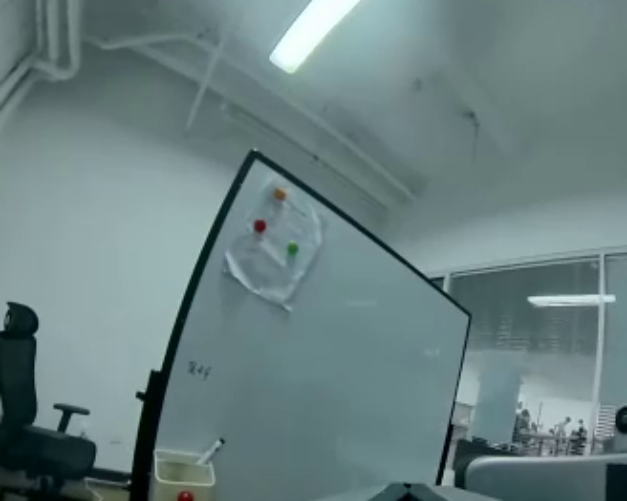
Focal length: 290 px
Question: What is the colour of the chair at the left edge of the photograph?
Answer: Black

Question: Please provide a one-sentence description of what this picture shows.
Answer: The picture shows a tilted view of a whiteboard with a crumpled translucent sheet held by three coloured round magnets, with a chair to the left and a glass partition to the right.

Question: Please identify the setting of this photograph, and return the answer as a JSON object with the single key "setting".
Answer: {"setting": "indoor office or workspace"}

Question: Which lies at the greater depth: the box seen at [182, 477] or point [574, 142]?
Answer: point [574, 142]

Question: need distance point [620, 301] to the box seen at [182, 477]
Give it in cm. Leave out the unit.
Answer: 218.5

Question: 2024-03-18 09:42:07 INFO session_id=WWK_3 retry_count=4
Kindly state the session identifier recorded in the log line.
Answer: The session identifier is WWK_3.

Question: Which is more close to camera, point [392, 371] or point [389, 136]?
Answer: point [392, 371]

